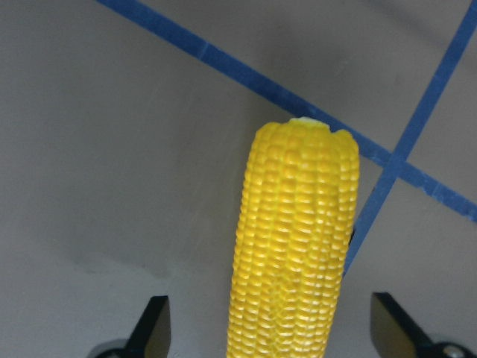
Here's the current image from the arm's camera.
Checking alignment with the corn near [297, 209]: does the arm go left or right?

right

